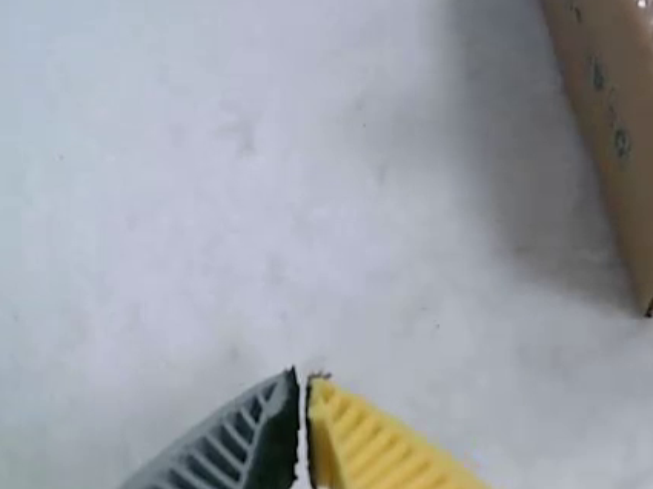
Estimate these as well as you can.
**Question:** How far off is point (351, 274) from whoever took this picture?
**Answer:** roughly 8.5 inches

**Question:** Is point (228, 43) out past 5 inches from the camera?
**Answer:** yes

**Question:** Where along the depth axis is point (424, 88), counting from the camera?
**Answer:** roughly 9.8 inches

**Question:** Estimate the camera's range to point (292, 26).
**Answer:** roughly 11.1 inches

